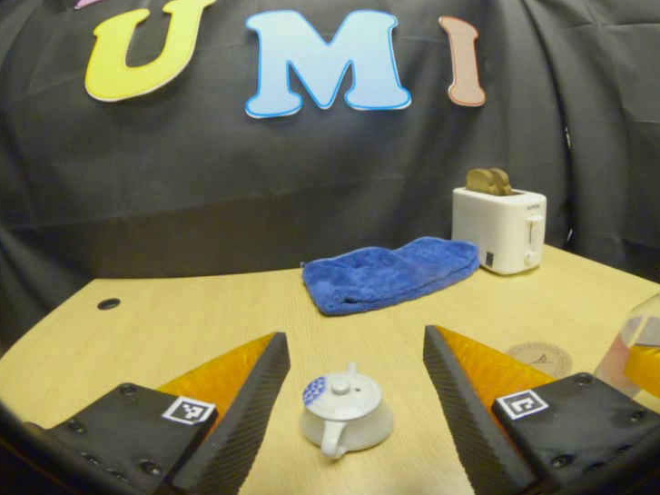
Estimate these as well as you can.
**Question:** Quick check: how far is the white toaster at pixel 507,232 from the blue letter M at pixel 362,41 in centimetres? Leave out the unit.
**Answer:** 57.6

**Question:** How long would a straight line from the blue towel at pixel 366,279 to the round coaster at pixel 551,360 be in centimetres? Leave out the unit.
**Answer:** 35.9

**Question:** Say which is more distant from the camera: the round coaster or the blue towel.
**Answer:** blue towel

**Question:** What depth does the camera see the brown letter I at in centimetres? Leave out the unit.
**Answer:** 66.9

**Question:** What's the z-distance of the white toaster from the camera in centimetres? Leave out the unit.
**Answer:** 47.6

